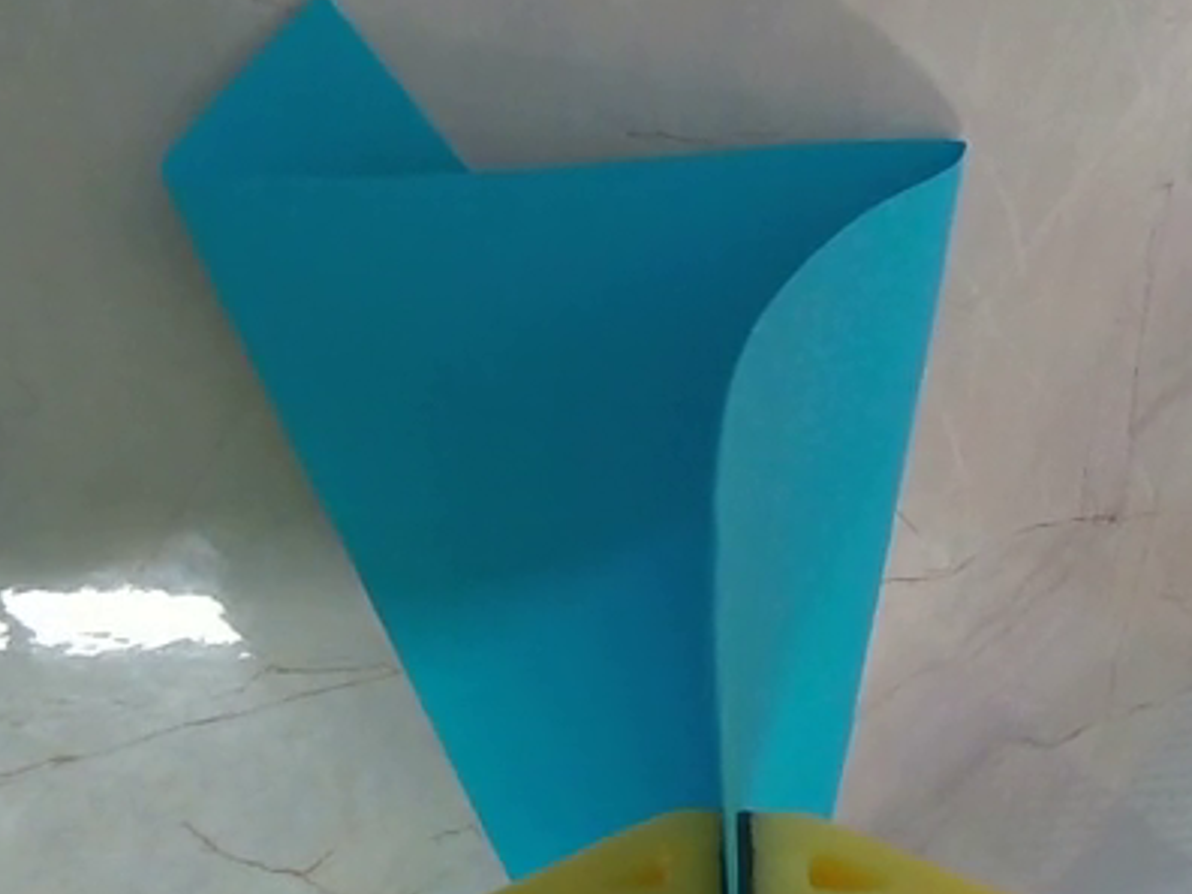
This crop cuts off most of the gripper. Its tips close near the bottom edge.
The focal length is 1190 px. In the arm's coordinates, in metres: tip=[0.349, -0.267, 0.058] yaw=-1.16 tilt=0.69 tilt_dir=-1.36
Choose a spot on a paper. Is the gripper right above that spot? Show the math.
Paper: pixel (597, 489)
Spot straight below the gripper: (527, 657)
Error right in the image ≈ 0.010 m
Error up in the image ≈ 0.015 m
Image right, in the arm's axes = (cos(yaw), sin(yaw)) = (cos(-1.16), sin(-1.16)) = (0.399, -0.917)
Image up, in the arm's axes = (-sin(yaw), cos(yaw)) = (0.917, 0.399)
Move = error right · image right + error up · image up = 0.010 · (0.399, -0.917) + 0.015 · (0.917, 0.399) = (0.018, -0.003) m
Target = tip + move = (0.349, -0.267) + (0.018, -0.003) = (0.367, -0.270) m
Length of the move = √(0.018² + (-0.003)²) = 0.018 m
Lined up (within 0.02 m)? 0.018 < 0.02, so yes
